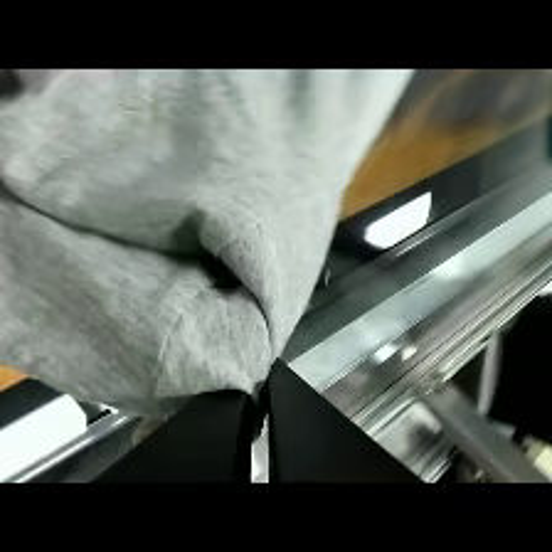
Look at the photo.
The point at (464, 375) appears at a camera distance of 56.5 centimeters.
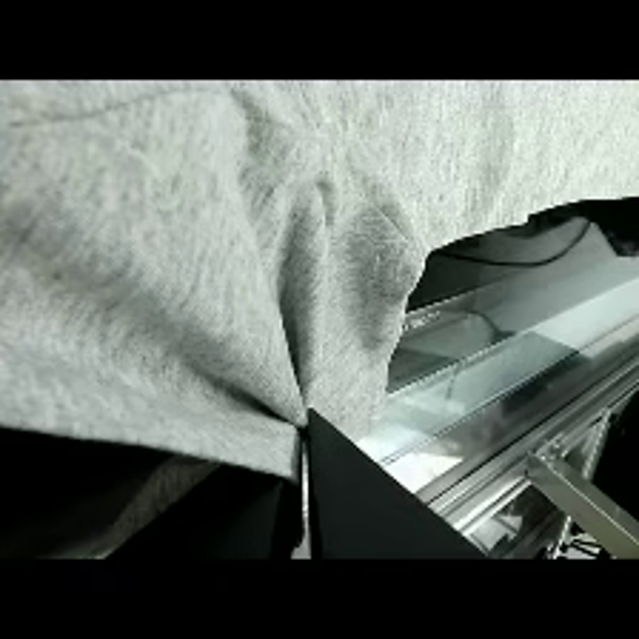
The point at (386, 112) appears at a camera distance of 21.9 centimeters.
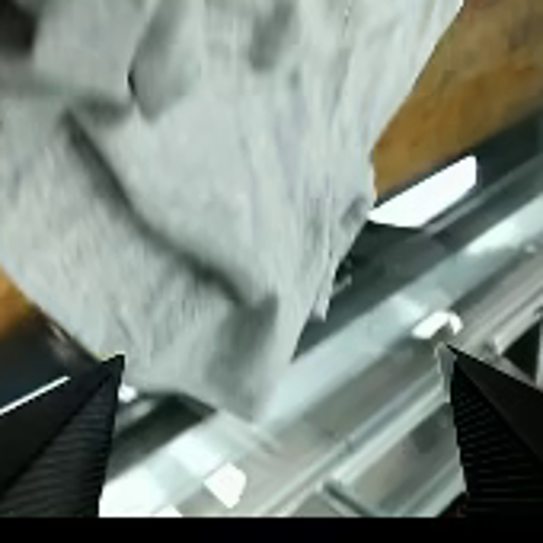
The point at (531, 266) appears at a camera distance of 66.8 centimeters.
